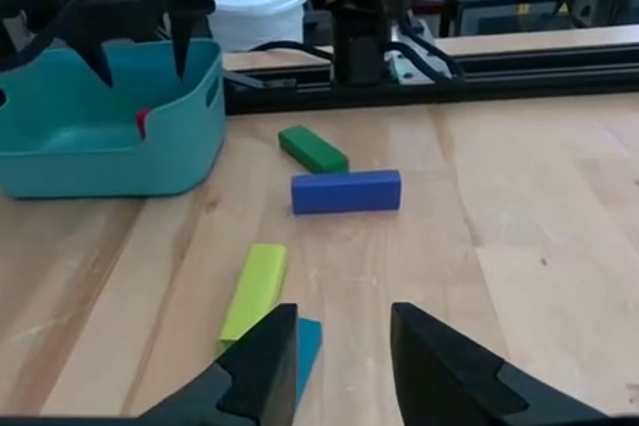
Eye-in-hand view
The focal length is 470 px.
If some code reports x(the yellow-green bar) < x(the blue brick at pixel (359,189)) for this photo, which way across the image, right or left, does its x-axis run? right
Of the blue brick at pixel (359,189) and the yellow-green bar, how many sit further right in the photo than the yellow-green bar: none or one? one
